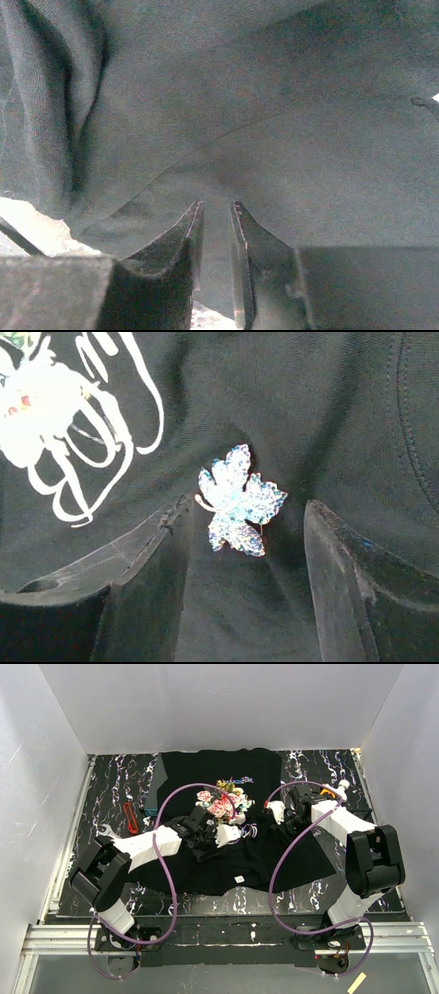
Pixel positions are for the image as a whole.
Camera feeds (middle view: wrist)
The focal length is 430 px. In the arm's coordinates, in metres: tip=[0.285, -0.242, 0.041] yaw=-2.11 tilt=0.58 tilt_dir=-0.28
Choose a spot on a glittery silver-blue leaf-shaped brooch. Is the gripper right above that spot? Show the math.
Glittery silver-blue leaf-shaped brooch: at (239, 501)
Spot straight below the gripper: (251, 495)
Error right in the picture ≈ -0.005 m
Error up in the picture ≈ -0.003 m
Picture right, in the arm's axes = (cos(yaw), sin(yaw)) = (cos(-2.11), sin(-2.11)) = (-0.513, -0.858)
Picture up, in the arm's axes = (-sin(yaw), cos(yaw)) = (0.858, -0.513)
Move = error right * picture right + error up * picture up = -0.005 * (-0.513, -0.858) + (-0.003) * (0.858, -0.513) = (0.000, 0.006) m
Goal = tip + move = (0.285, -0.242) + (0.000, 0.006) = (0.285, -0.236) m
Distance to move = sqrt(0.000^2 + 0.006^2) = 0.006 m
Lined up (within 0.02 m)? 0.006 < 0.02, so yes
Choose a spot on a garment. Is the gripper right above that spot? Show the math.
Garment: at (395, 363)
Spot straight below the gripper: (251, 495)
Error right in the picture ≈ 0.048 m
Error up in the picture ≈ 0.048 m
Picture right, in the arm's axes = (cos(yaw), sin(yaw)) = (cos(-2.11), sin(-2.11)) = (-0.513, -0.858)
Picture up, in the arm's axes = (-sin(yaw), cos(yaw)) = (0.858, -0.513)
Move = error right * picture right + error up * picture up = 0.048 * (-0.513, -0.858) + 0.048 * (0.858, -0.513) = (0.017, -0.066) m
Goal = tip + move = (0.285, -0.242) + (0.017, -0.066) = (0.302, -0.308) m
Distance to move = sqrt(0.017^2 + (-0.066)^2) = 0.068 m
Lined up (within 0.02 m)? 0.068 >= 0.02, so no
